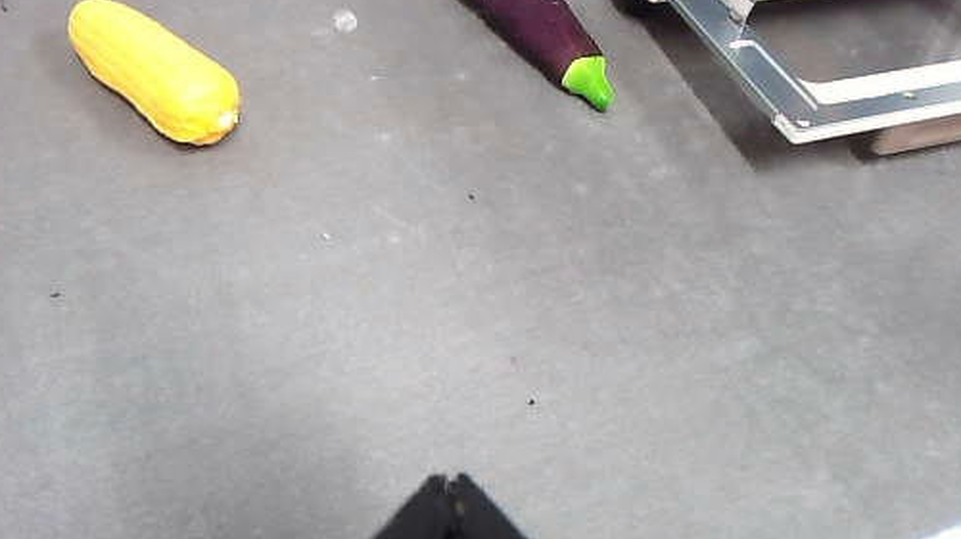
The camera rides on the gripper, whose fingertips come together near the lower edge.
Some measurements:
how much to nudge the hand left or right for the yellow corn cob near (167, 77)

0.150 metres left.

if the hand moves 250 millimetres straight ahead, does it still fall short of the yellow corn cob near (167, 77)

Yes.

